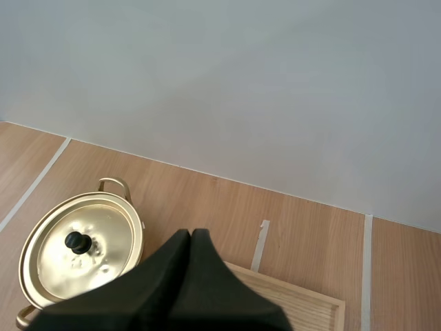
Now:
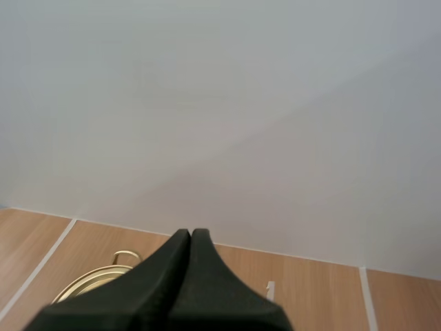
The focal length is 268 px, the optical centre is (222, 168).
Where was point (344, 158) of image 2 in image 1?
[372, 91]
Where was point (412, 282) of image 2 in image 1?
[421, 236]
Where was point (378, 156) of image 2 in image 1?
[420, 92]
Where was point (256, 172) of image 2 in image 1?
[257, 101]
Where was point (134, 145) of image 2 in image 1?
[111, 58]
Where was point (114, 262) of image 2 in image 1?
[100, 188]
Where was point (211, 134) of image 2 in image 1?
[200, 47]
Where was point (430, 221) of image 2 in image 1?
out of view
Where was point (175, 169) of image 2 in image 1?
[162, 91]
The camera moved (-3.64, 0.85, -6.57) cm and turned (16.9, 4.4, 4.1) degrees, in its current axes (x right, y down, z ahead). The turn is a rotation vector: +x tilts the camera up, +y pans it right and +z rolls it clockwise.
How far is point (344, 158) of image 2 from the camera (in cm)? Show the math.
Same point in image 1: (372, 91)
Lens distortion: small
With the camera's turn undone = (372, 91) rotated by (-16.9, -4.4, -4.1) degrees = (338, 164)
Disparity in x = 338 - 344 = -6 px, too small to triangulate
Depth: about 35.1 cm
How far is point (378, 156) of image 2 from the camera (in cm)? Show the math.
Same point in image 1: (420, 92)
Lens distortion: small
With the camera's turn undone = (420, 92) rotated by (-16.9, -4.4, -4.1) degrees = (380, 163)
Disparity in y = 163 - 156 = 7 px, too small to triangulate
Depth: about 33.9 cm
